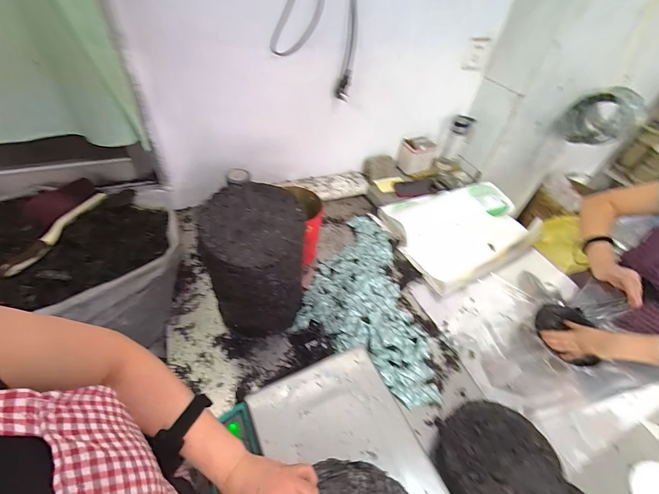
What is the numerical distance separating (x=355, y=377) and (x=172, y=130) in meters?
1.009

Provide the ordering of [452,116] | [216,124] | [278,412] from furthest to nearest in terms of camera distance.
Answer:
[452,116], [216,124], [278,412]

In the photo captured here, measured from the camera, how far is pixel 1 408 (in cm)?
18.7

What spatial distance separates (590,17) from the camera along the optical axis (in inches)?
32.89

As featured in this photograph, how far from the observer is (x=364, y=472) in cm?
43.7

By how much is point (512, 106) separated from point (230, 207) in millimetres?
1005

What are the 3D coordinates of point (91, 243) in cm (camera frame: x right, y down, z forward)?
(-54.4, -0.8, 70.8)

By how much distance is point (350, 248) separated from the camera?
0.951 metres

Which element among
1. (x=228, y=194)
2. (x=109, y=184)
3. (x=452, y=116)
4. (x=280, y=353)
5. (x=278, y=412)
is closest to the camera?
(x=278, y=412)

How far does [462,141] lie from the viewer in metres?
1.158

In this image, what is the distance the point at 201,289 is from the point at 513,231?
3.232 feet

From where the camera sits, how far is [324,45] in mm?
762

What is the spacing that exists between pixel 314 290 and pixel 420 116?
0.747 m

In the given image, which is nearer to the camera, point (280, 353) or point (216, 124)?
point (280, 353)

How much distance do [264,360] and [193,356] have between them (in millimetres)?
159

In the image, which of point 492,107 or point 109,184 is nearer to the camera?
point 109,184

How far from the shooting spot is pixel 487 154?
1.163m

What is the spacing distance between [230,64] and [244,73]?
3.7 cm

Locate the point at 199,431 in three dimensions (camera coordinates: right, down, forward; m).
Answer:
(-0.167, 0.237, 0.397)

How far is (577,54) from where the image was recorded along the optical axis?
3.052ft

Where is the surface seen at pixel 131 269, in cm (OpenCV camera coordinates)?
(-44.1, 5.1, 69.0)

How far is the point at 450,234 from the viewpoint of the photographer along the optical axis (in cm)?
101.4
